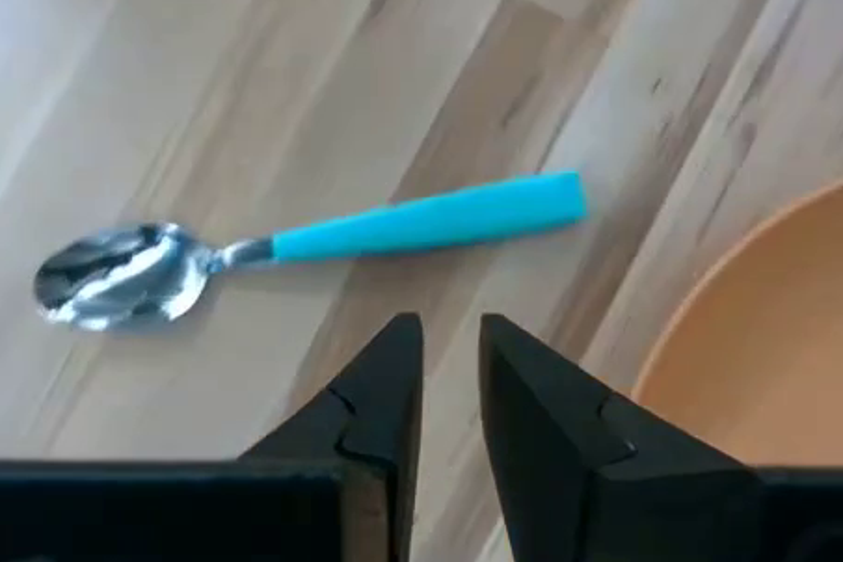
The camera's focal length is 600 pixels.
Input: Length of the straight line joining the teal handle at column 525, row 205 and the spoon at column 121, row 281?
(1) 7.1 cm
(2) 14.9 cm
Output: (2) 14.9 cm
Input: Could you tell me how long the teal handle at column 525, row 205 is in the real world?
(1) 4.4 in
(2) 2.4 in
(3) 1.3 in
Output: (1) 4.4 in
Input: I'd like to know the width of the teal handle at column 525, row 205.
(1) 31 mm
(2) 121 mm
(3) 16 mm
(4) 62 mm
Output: (3) 16 mm
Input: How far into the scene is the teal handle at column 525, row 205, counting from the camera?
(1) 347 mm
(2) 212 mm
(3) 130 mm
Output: (2) 212 mm
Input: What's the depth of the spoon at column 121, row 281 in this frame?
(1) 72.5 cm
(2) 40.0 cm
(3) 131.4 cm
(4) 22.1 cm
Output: (4) 22.1 cm
